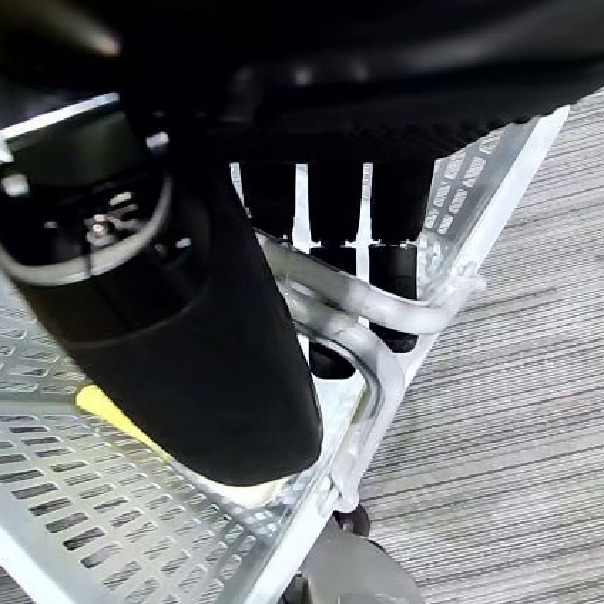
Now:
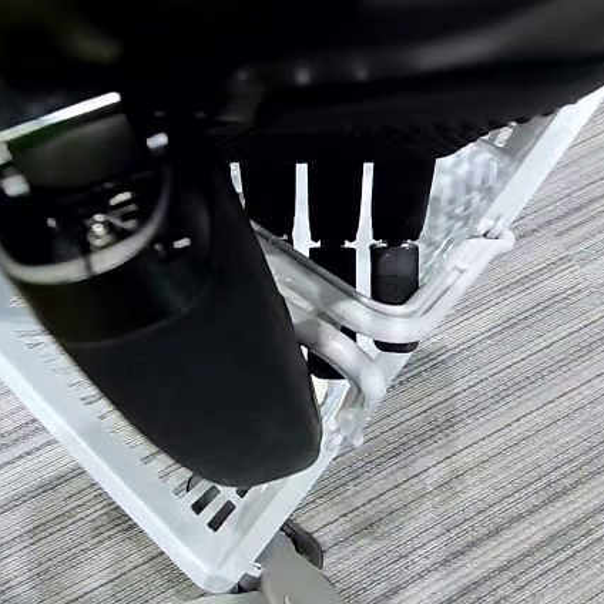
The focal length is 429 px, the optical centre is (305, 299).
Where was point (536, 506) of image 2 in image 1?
out of view
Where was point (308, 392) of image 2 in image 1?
on the gripper
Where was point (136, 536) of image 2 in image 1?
hidden
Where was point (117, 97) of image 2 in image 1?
on the gripper
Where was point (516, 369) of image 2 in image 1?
out of view
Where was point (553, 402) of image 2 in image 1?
out of view
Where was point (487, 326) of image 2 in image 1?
out of view
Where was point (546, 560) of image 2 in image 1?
out of view
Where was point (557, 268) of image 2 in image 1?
out of view
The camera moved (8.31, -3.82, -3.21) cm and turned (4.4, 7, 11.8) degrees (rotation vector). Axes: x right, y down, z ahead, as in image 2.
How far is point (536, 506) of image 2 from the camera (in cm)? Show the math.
Same point in image 1: out of view, so can't triangulate
Depth: about 56.3 cm
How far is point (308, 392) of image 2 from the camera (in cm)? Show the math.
Same point in image 1: it moves with the camera, so can't triangulate
Depth: about 8.7 cm
